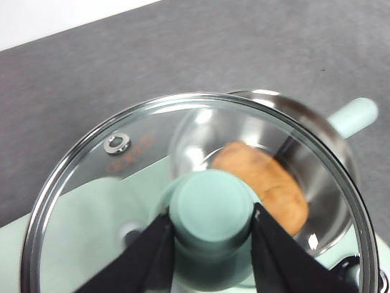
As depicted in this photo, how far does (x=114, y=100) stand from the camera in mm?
460

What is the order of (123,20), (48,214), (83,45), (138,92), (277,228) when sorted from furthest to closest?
1. (123,20)
2. (83,45)
3. (138,92)
4. (48,214)
5. (277,228)

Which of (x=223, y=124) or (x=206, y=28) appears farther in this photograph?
(x=206, y=28)

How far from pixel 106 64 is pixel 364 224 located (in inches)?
17.16

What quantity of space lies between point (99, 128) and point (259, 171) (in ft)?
0.29

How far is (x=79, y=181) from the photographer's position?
16.3 centimetres

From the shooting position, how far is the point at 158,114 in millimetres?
175

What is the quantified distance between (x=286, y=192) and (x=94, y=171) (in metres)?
0.10

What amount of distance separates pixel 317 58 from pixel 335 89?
6.9 cm

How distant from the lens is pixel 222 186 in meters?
0.11

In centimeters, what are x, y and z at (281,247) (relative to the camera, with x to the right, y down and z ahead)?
(2.3, 2.7, 8.7)

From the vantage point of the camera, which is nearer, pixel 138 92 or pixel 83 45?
pixel 138 92

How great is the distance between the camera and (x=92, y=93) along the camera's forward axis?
1.523 ft

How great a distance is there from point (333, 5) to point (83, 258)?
0.66m

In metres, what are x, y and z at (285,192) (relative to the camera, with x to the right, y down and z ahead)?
(0.050, 0.025, 0.177)

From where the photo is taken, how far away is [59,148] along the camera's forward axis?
1.357 ft

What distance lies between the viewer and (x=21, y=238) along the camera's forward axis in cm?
27.0

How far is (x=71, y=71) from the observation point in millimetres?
484

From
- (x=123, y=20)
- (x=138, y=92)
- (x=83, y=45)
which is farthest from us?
(x=123, y=20)

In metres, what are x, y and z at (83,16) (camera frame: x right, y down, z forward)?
(-0.182, -0.212, 0.537)

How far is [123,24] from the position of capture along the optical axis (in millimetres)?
548

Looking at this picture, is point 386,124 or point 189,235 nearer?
point 189,235

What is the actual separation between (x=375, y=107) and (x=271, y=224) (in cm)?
29.2
